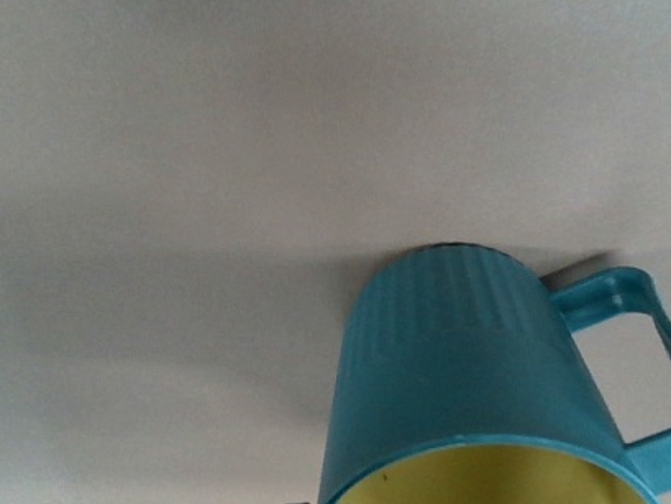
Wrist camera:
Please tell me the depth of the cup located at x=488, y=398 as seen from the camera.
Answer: The cup located at x=488, y=398 sits about 0.139 m away.
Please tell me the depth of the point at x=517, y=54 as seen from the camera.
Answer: The point at x=517, y=54 sits about 0.178 m away.
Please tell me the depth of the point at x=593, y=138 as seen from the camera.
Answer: The point at x=593, y=138 sits about 0.187 m away.
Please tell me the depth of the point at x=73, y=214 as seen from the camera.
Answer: The point at x=73, y=214 sits about 0.212 m away.
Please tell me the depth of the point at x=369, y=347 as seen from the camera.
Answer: The point at x=369, y=347 sits about 0.178 m away.
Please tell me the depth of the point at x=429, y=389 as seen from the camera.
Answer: The point at x=429, y=389 sits about 0.146 m away.
